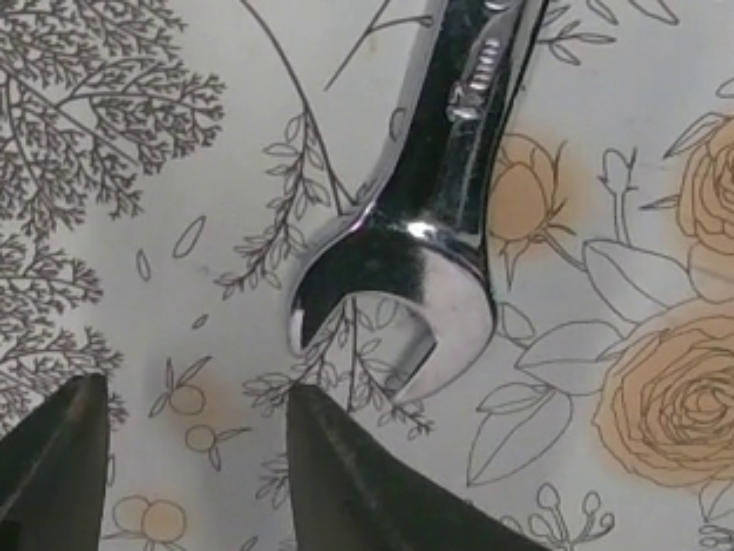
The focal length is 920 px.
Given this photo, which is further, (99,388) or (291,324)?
(291,324)

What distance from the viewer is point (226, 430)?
0.17m

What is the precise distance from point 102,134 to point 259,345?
0.05 meters

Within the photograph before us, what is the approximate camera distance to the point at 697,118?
15.0 centimetres

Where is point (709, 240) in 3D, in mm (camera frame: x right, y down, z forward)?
(54, -6, 160)

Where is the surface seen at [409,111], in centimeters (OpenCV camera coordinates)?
(0.6, -2.5, 14.3)

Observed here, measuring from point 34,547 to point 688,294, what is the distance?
118 millimetres

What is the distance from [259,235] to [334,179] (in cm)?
1.6

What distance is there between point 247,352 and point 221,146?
3.9 centimetres

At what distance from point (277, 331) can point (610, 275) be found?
0.184 ft

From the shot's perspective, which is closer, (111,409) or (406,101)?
(406,101)

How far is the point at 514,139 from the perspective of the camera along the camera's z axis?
0.15 metres

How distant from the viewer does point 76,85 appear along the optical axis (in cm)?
13.8

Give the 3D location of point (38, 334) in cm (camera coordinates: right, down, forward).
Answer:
(-5.9, 1.0, 15.8)

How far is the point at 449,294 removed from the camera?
6.16 inches

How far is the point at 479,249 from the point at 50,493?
0.270 ft

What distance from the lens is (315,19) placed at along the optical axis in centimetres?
13.8

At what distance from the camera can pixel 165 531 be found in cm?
18.1

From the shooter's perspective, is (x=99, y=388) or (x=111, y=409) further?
(x=111, y=409)

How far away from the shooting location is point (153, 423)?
16.8 centimetres

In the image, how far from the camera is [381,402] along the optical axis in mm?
170
